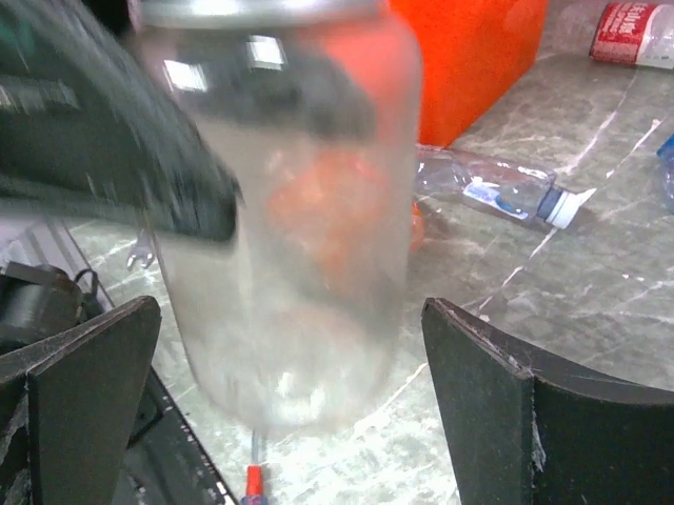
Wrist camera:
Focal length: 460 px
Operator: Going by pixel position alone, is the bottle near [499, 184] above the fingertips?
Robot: yes
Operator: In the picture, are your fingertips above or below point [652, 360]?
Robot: above
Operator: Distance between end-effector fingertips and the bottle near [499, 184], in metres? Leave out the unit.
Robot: 0.336
